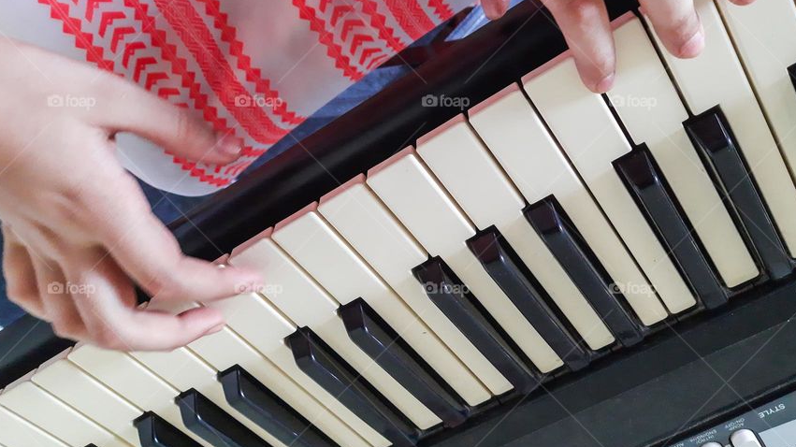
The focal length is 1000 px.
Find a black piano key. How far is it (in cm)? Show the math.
Position in the image: (738, 190)
Edges: (701, 115), (783, 276)
Size in pixels = √((783 - 701)² + (276 - 115)²) = 181 px
Real size ≈ 8.1 cm
Depth = focal length × real size / size in pixels = 1000 × 8.1 / 181 = 44.8 cm
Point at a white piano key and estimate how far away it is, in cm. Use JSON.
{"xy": [774, 86], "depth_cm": 43.1}
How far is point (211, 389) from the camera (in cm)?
56.9
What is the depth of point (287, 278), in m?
0.505
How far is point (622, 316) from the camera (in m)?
0.498
